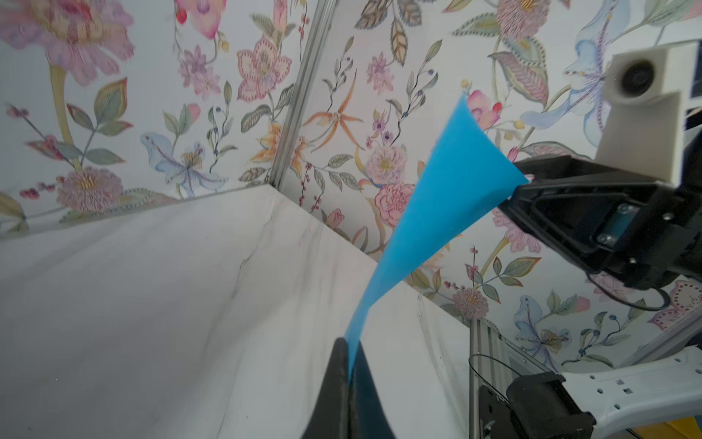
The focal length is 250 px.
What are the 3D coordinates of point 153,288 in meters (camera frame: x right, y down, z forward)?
(-0.301, 0.109, 0.381)

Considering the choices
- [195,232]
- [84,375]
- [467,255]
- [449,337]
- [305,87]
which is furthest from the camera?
[305,87]

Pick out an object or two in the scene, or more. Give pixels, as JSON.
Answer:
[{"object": "sheet", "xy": [437, 212]}]

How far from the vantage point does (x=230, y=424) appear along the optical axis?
290 millimetres

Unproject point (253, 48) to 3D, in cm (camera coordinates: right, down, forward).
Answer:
(-22.0, -35.9, 57.4)

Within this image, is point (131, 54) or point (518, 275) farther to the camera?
point (518, 275)

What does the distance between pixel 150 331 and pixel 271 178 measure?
58.4cm

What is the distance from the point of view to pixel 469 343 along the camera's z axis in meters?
0.579

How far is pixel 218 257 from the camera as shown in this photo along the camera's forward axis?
0.481 metres

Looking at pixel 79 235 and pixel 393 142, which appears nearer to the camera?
pixel 79 235

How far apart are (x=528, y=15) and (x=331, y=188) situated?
1.958 ft

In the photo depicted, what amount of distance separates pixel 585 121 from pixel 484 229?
11.13 inches

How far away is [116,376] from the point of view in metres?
0.282

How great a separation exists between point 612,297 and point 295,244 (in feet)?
2.381

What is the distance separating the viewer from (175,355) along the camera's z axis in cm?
32.3

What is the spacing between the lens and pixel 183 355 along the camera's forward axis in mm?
326

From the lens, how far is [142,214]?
1.617 ft

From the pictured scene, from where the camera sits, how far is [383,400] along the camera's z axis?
0.387m
